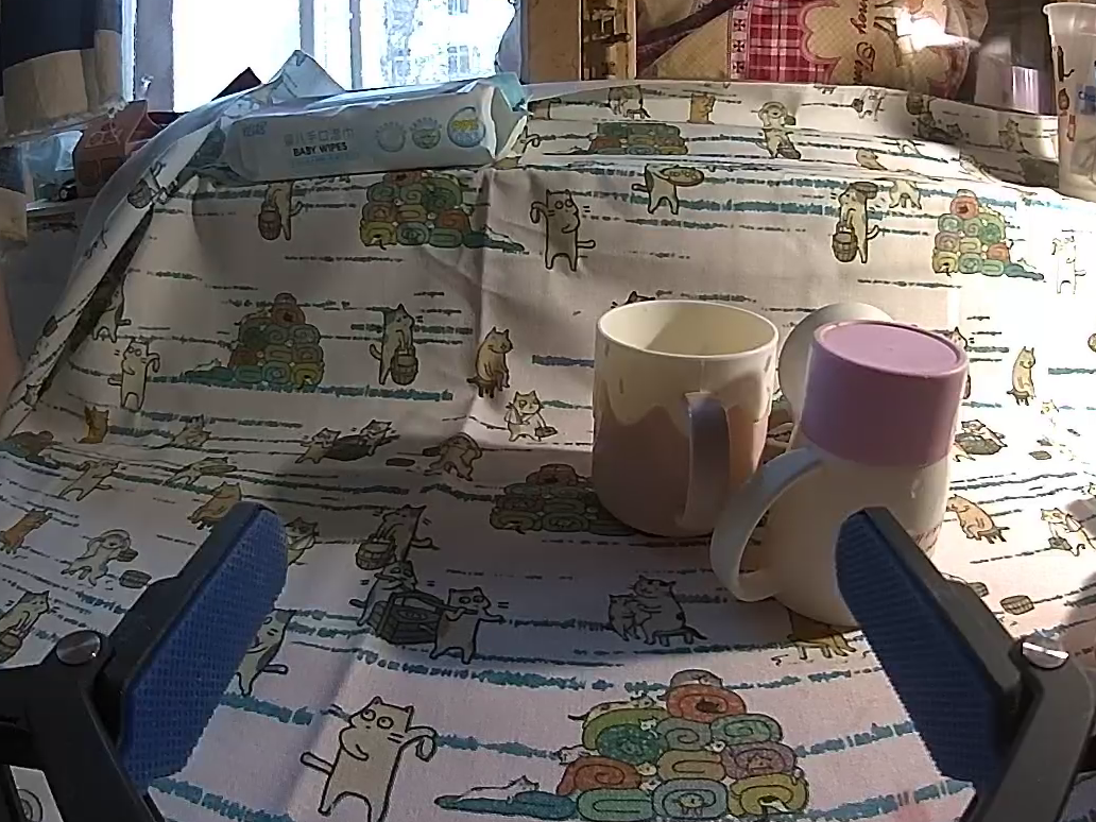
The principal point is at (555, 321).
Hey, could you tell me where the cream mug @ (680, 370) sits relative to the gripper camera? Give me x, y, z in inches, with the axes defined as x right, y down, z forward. (1.9, 0.8, 10.0)
